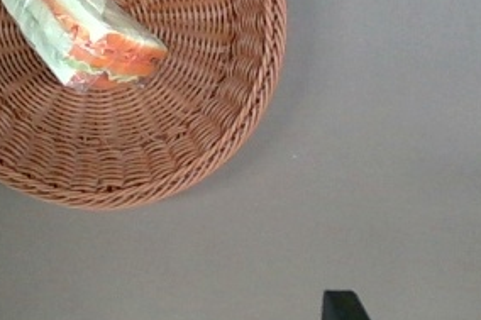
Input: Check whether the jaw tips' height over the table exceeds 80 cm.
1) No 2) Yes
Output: 1
